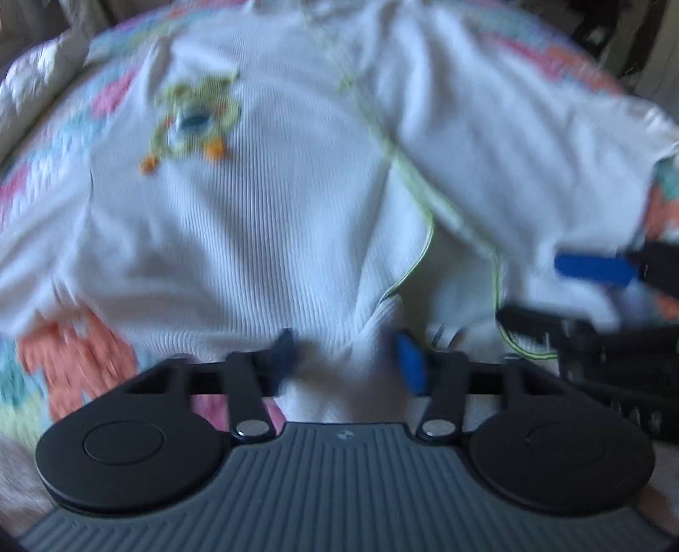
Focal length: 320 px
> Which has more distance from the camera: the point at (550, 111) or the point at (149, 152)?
The point at (550, 111).
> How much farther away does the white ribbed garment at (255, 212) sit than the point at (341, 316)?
0.033 meters.
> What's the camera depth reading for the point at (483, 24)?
0.429 meters.
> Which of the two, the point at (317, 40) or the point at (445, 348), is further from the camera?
The point at (317, 40).
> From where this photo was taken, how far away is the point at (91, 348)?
0.164 meters.
